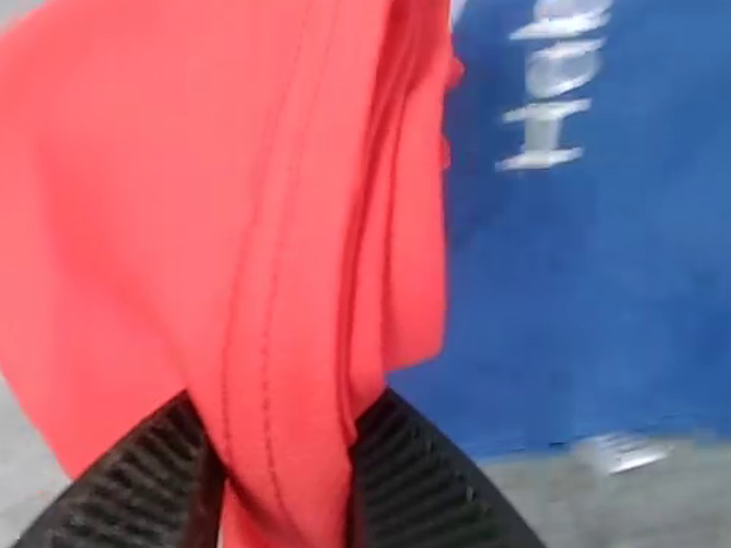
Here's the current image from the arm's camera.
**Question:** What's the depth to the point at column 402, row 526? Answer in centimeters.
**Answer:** Roughly 9 cm.

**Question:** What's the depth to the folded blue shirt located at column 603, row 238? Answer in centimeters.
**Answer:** Roughly 20 cm.

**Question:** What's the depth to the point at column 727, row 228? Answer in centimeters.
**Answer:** Roughly 20 cm.

